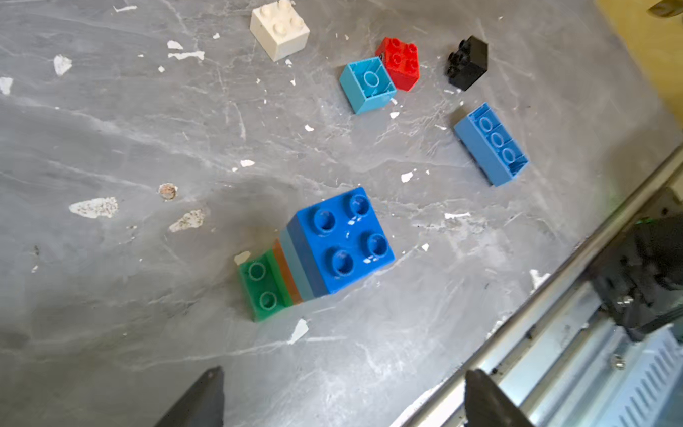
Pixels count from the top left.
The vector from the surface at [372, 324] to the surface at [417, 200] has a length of 9.7 centimeters.
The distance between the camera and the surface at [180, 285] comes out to 19.1 centimeters.
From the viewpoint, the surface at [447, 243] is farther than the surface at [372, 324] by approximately 4.2 centimeters.
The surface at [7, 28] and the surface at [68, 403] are 20.2 centimeters apart.
